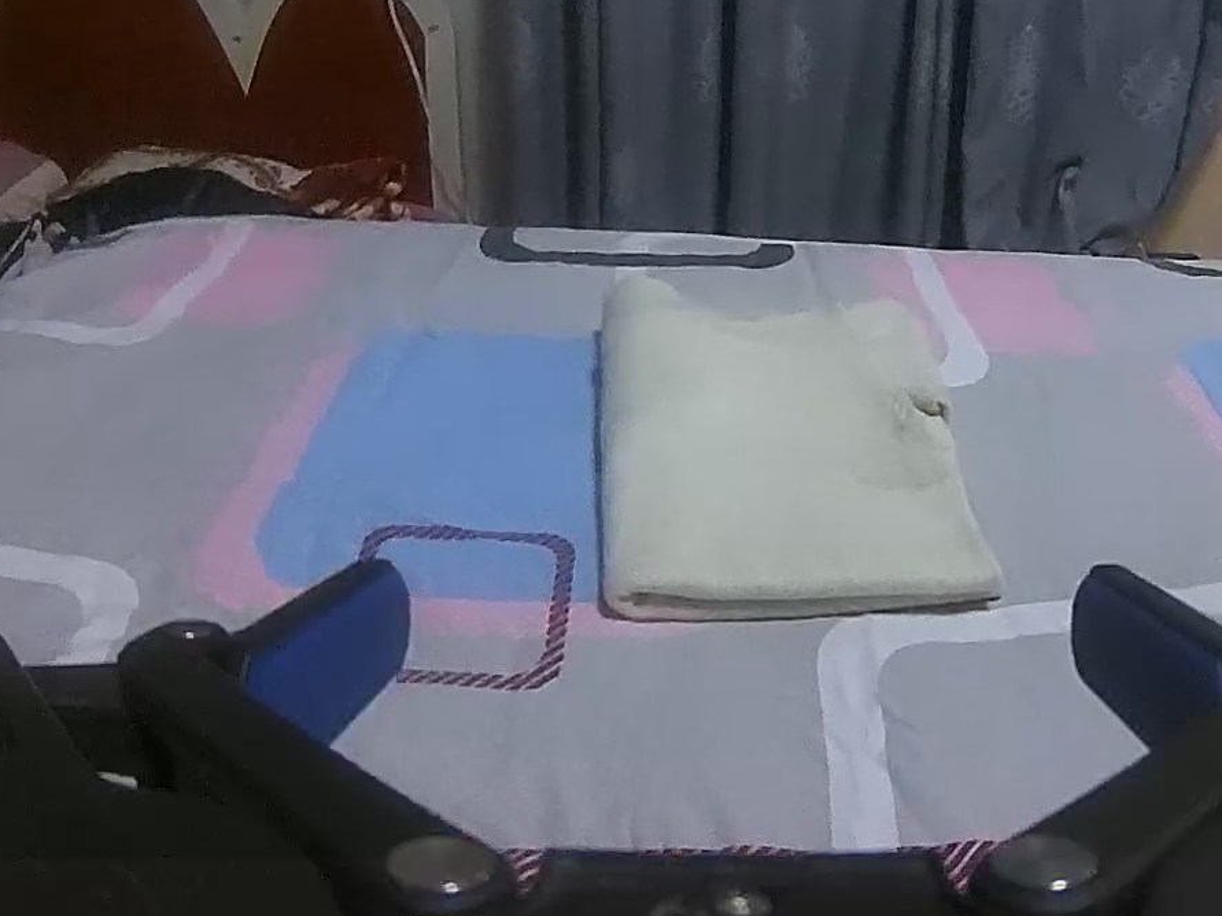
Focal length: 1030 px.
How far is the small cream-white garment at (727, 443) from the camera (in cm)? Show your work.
True size ~ 17.9 cm
Endpoints: (597, 443), (955, 443)
Apparent size = 955 - 597 = 358 px
Depth = focal length * true size / apparent size = 1030 * 17.9 / 358 = 51.5 cm
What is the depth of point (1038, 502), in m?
0.532
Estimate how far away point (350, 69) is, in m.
1.566
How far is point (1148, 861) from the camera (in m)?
0.061
